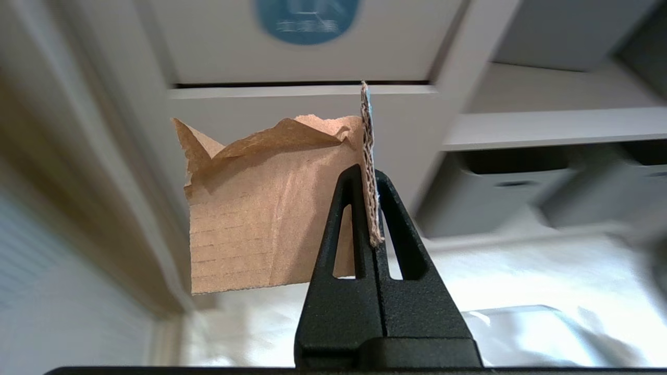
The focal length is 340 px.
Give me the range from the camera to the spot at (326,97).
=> 0.394 m
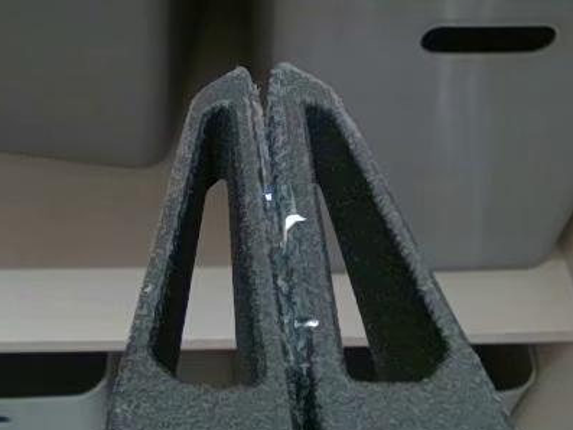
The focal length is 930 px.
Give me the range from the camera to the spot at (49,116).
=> 0.756 m
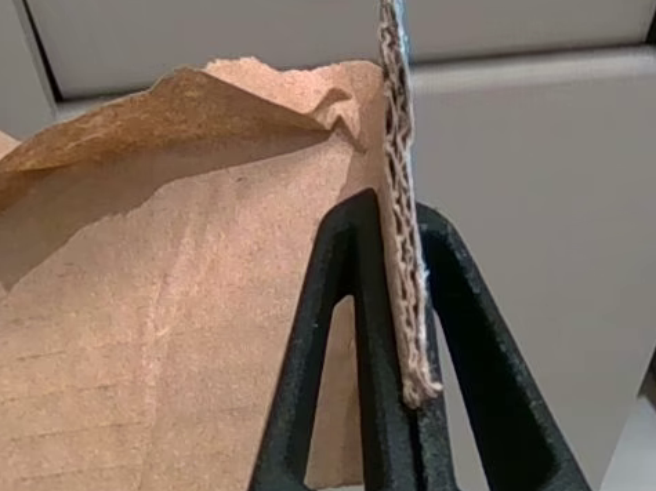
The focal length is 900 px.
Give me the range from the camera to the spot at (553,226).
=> 0.524 m
